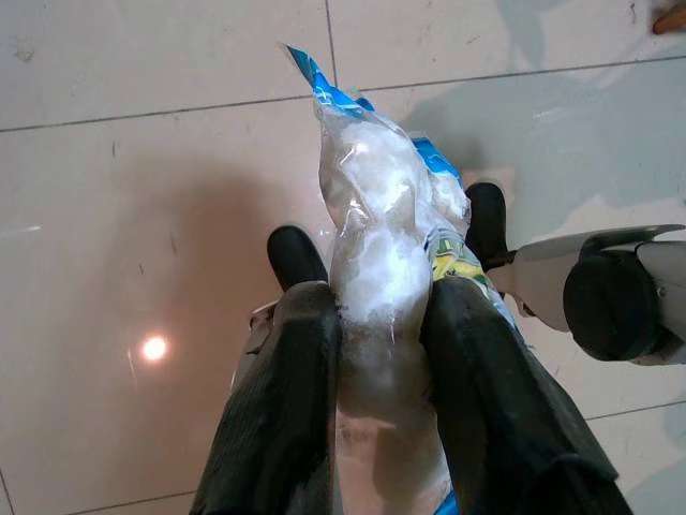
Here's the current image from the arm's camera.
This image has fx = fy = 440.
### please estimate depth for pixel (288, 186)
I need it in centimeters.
I'd say 62.5 cm.

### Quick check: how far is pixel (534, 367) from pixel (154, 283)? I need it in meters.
Close to 0.645 m.

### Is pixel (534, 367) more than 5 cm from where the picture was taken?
Yes

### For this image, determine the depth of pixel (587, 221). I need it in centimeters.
About 68.3 cm from the camera.

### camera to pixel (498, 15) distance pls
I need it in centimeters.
Depth: 61.9 cm.

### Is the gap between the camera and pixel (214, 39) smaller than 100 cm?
Yes

